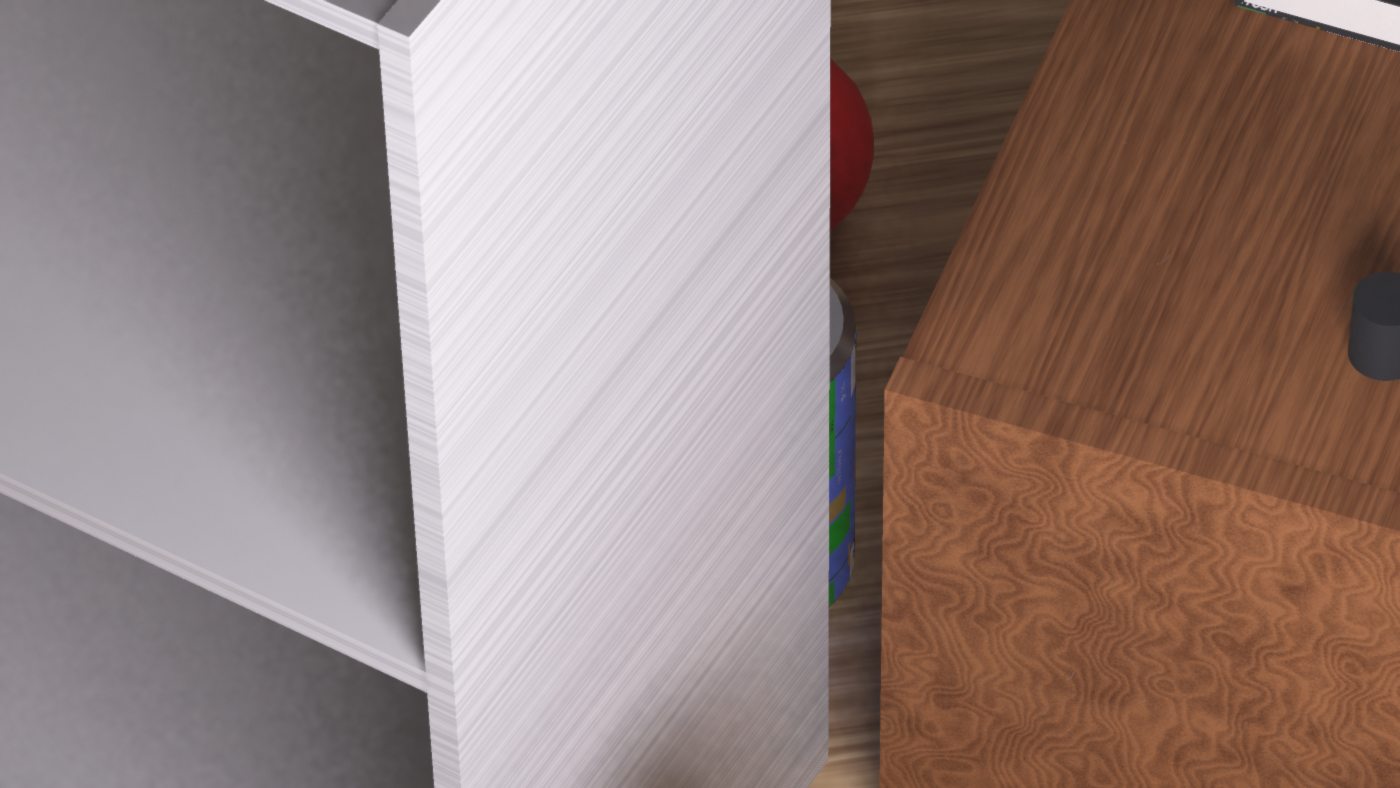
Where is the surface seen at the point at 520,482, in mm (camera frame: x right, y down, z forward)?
(-49, 24, 1724)

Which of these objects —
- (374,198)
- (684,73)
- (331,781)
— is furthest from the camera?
(331,781)

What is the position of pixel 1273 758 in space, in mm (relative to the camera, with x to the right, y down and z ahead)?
(174, 111, 1928)

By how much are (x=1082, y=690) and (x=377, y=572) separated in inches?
10.67

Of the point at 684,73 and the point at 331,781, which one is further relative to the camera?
the point at 331,781

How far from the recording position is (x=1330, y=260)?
1.90 metres

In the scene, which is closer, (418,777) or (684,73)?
(684,73)

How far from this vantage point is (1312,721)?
75.11 inches

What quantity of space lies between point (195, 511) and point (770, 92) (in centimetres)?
19.9

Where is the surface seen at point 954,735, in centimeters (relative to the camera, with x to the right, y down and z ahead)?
(7.9, 10.6, 197.8)

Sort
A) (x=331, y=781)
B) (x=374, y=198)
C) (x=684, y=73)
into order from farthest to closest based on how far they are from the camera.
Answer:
(x=331, y=781) → (x=374, y=198) → (x=684, y=73)

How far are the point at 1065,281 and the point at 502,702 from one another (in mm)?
235

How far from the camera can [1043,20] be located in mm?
2270

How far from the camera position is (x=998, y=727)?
196.7 cm

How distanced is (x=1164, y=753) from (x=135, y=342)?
13.81 inches

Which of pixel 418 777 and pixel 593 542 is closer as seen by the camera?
pixel 593 542

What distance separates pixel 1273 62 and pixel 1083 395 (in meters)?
0.15

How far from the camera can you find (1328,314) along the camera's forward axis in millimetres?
1884

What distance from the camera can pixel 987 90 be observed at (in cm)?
224.8

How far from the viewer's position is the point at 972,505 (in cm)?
189.1

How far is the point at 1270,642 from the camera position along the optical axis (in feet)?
6.19

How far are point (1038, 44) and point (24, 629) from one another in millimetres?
436

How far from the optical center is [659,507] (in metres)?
1.83
